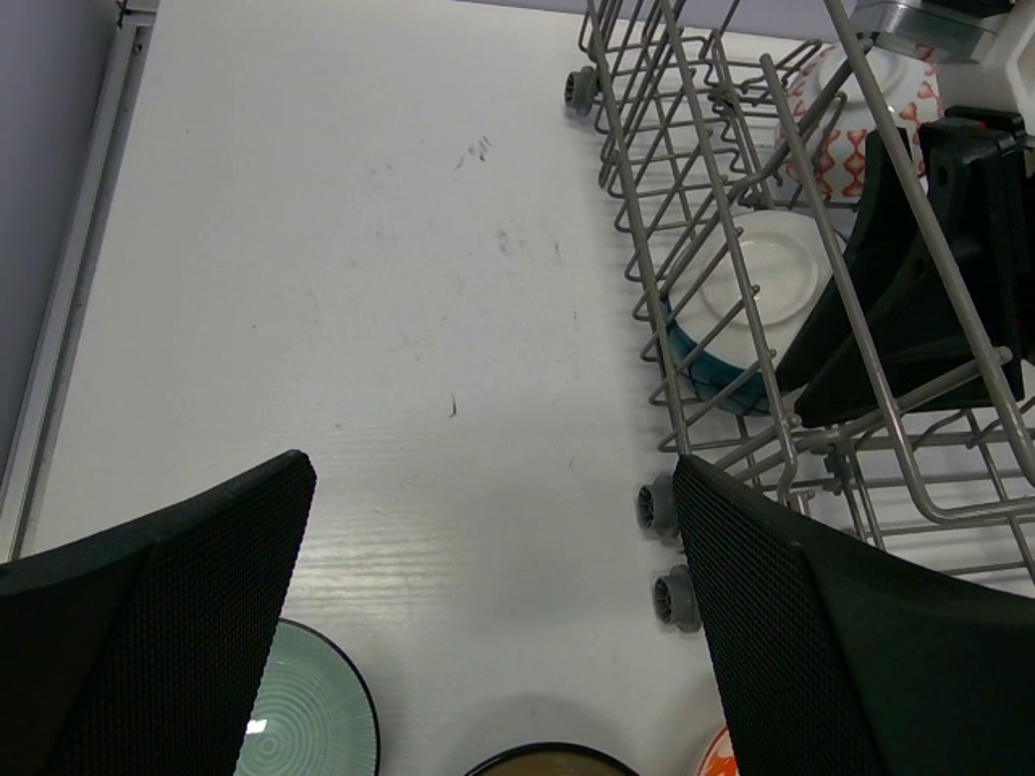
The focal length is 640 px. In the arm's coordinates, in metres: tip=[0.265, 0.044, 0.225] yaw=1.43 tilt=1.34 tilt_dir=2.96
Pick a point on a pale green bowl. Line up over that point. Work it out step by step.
Pale green bowl: at (314, 718)
Spot straight below the gripper: (440, 599)
Gap right in the image ~ -0.056 m
Gap up in the image ~ -0.059 m
Image right, in the arm's axes = (cos(yaw), sin(yaw)) = (cos(1.43), sin(1.43)) = (0.140, 0.990)
Image up, in the arm's axes = (-sin(yaw), cos(yaw)) = (-0.990, 0.140)
Move = gap right * image right + gap up * image up = -0.056 * (0.140, 0.990) + (-0.059) * (-0.990, 0.140) = (0.051, -0.064) m
Goal = tip + move = (0.265, 0.044) + (0.051, -0.064) = (0.316, -0.020) m
Length of the move = sqrt(0.051**2 + (-0.064)**2) = 0.082 m
Lined up before moving (within 0.02 m)? 0.082 >= 0.02, so no
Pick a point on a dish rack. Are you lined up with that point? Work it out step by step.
Dish rack: at (702, 125)
Spot straight below the gripper: (440, 599)
Gap right in the image ~ 0.109 m
Gap up in the image ~ 0.208 m
Image right, in the arm's axes = (cos(yaw), sin(yaw)) = (cos(1.43), sin(1.43)) = (0.140, 0.990)
Image up, in the arm's axes = (-sin(yaw), cos(yaw)) = (-0.990, 0.140)
Move = gap right * image right + gap up * image up = 0.109 * (0.140, 0.990) + 0.208 * (-0.990, 0.140) = (-0.191, 0.137) m
Goal = tip + move = (0.265, 0.044) + (-0.191, 0.137) = (0.074, 0.181) m
Length of the move = sqrt((-0.191)**2 + 0.137**2) = 0.235 m
Lined up (within 0.02 m)? 0.235 >= 0.02, so no
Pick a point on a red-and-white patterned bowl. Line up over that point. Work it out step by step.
Red-and-white patterned bowl: at (908, 80)
Spot straight below the gripper: (440, 599)
Gap right in the image ~ 0.285 m
Gap up in the image ~ 0.325 m
Image right, in the arm's axes = (cos(yaw), sin(yaw)) = (cos(1.43), sin(1.43)) = (0.140, 0.990)
Image up, in the arm's axes = (-sin(yaw), cos(yaw)) = (-0.990, 0.140)
Move = gap right * image right + gap up * image up = 0.285 * (0.140, 0.990) + 0.325 * (-0.990, 0.140) = (-0.282, 0.328) m
Goal = tip + move = (0.265, 0.044) + (-0.282, 0.328) = (-0.017, 0.372) m
Length of the move = sqrt((-0.282)**2 + 0.328**2) = 0.433 m
Lined up before moving (within 0.02 m)? 0.433 >= 0.02, so no
